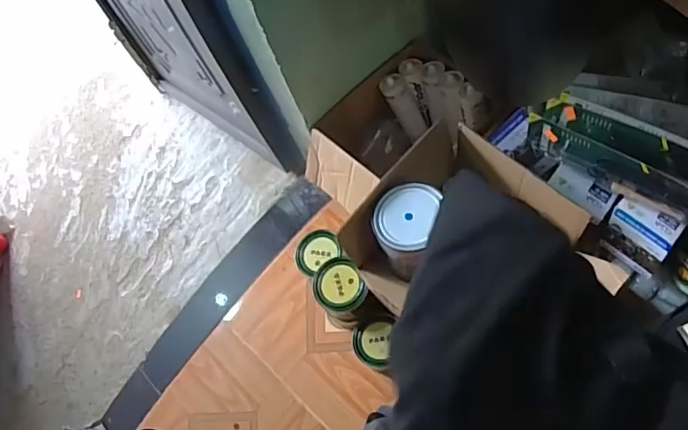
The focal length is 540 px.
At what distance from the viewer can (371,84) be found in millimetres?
1058

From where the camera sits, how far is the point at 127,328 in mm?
1254

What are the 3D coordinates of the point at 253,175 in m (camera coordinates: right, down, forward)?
(-0.225, -0.102, 1.326)

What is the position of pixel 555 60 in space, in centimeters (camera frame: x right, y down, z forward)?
(31.0, -25.3, 78.3)

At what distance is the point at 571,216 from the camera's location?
740 mm

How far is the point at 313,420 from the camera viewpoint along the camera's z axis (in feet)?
3.37

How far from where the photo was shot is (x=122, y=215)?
1393 millimetres

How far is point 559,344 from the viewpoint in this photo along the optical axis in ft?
0.90

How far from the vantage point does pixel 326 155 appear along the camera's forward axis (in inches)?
39.32

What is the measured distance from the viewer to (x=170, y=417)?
109.4 cm

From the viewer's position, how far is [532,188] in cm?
76.4
